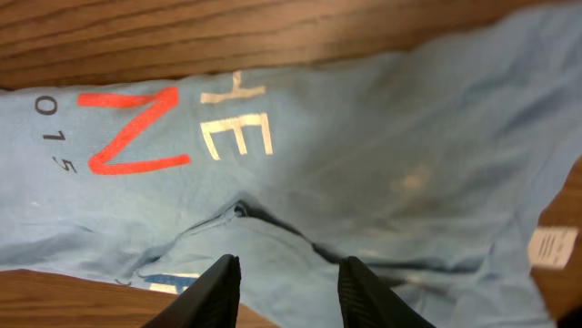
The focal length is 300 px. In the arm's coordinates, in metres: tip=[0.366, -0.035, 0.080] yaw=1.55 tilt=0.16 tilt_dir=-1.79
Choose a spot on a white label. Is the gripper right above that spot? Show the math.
White label: pixel (547, 248)
Going straight down, the gripper lands at: (307, 183)
Error right in the image ≈ 0.137 m
Error up in the image ≈ -0.039 m
Image right, in the arm's axes = (cos(yaw), sin(yaw)) = (cos(1.55), sin(1.55)) = (0.021, 1.000)
Image up, in the arm's axes = (-sin(yaw), cos(yaw)) = (-1.000, 0.021)
Move = error right × image right + error up × image up = 0.137 × (0.021, 1.000) + (-0.039) × (-1.000, 0.021) = (0.042, 0.136) m
Target = tip + move = (0.366, -0.035) + (0.042, 0.136) = (0.408, 0.101) m
Length of the move = √(0.042² + 0.136²) = 0.142 m
Lined up (within 0.02 m)? 0.142 ≥ 0.02, so no
